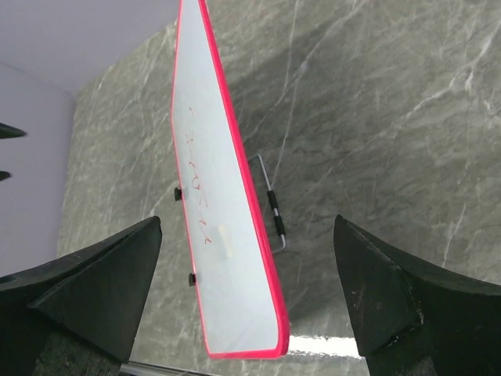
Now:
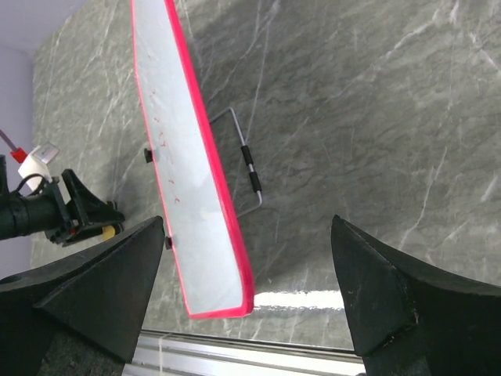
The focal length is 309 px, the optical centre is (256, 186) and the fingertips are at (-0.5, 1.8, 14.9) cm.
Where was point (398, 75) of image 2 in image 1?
[418, 134]
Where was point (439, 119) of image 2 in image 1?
[457, 177]
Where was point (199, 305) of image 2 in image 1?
[217, 344]
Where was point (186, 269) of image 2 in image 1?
[208, 307]
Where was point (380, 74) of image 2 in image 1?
[401, 132]
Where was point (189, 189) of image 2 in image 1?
[218, 225]
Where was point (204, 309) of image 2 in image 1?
[224, 349]
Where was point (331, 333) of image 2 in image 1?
out of view
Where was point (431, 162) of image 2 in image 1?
[451, 217]
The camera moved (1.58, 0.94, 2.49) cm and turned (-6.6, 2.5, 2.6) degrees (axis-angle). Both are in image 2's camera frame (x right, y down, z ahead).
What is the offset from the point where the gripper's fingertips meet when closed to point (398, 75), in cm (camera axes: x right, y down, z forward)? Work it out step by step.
Match in image 1: (418, 134)
Lens distortion: small
Without the rotation = (418, 134) rotated by (6.6, -2.5, -2.6) degrees = (402, 91)
Shift in y = 91 - 75 = 16 px
Pixels from centre = 91 - 186 = -95 px
Depth = (focal length · move down - pixels from centre · move ahead) / shift = (309 · 0.94 - (-95) · 2.49) / 16 = (290.46 - (-236.55)) / 16 = 527.01 / 16 = 32.9 cm
Right of the camera ≈ 15.3 cm
Down from the camera ≈ -12.0 cm
From the fingertips = (right, down, depth) - fingertips = (15.3, -12.0, 32.9) - (-0.5, 1.8, 14.9) = (15.8, -13.8, 18.0) cm
Would closing now pinch that exact spot? no
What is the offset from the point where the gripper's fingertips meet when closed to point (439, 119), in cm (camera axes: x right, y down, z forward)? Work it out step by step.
Match in image 1: (457, 177)
Lens distortion: small
Without the rotation = (457, 177) rotated by (6.6, -2.5, -2.6) degrees = (439, 133)
Shift in y = 133 - 119 = 14 px
Pixels from centre = 133 - 186 = -53 px
Depth = (focal length · move down - pixels from centre · move ahead) / shift = (309 · 0.94 - (-53) · 2.49) / 14 = (290.46 - (-131.97)) / 14 = 422.43 / 14 = 30.2 cm
Right of the camera ≈ 18.1 cm
Down from the camera ≈ -6.6 cm
From the fingertips = (right, down, depth) - fingertips = (18.1, -6.6, 30.2) - (-0.5, 1.8, 14.9) = (18.6, -8.4, 15.3) cm
Would closing now pinch that exact spot? no
